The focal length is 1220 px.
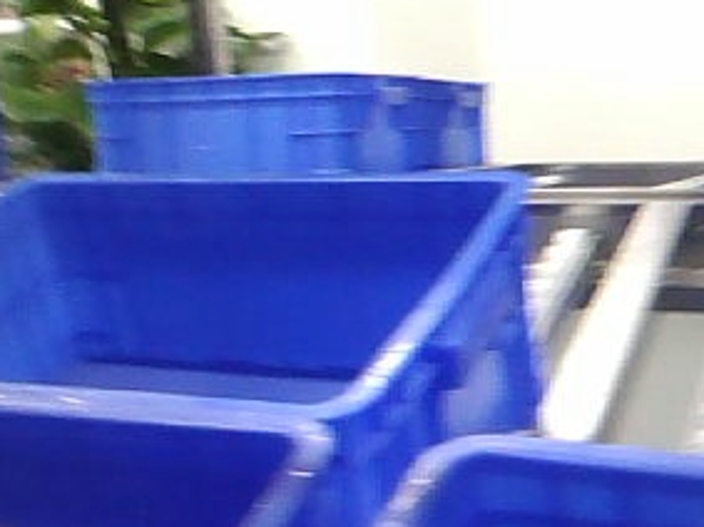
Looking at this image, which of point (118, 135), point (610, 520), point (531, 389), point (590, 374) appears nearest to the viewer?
point (610, 520)

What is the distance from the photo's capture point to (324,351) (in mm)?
927

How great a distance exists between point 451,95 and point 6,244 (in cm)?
112.1

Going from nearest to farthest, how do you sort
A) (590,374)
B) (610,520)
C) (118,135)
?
(610,520) < (590,374) < (118,135)

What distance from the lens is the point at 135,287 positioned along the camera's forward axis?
97.7 centimetres

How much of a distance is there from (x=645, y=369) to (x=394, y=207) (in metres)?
0.277

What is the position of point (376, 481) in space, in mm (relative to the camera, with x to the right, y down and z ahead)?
(12, 102, 574)

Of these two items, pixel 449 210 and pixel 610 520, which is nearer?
pixel 610 520

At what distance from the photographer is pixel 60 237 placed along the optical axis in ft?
3.219

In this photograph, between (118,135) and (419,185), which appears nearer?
(419,185)

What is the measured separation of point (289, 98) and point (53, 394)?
106.1 cm

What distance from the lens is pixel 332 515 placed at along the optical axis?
20.83 inches

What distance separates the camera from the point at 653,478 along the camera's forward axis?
1.575ft

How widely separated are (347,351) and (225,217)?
0.446 ft

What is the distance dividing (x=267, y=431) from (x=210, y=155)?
3.940 feet

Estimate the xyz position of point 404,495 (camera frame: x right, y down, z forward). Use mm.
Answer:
(21, 93, 489)

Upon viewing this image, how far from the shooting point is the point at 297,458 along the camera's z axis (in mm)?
523

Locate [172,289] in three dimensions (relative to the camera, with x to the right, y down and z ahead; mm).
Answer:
(-141, 21, 964)

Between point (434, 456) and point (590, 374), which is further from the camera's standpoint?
point (590, 374)

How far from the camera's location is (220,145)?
1.706m

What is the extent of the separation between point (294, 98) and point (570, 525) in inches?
46.75

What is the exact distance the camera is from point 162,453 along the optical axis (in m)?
0.580

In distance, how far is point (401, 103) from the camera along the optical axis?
1.789 m
